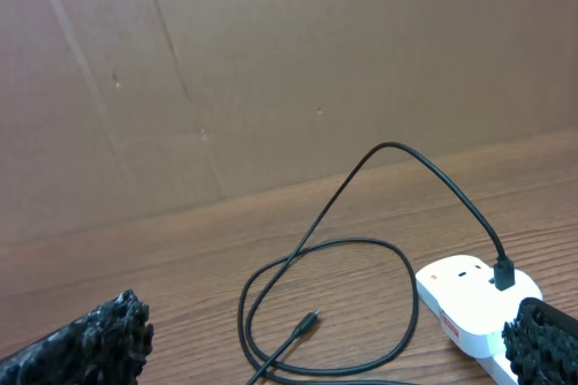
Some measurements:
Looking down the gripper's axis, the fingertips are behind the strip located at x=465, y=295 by 14.0 centimeters.
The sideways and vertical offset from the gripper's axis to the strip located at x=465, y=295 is 9.4 centimeters to the right and 11.9 centimeters down.
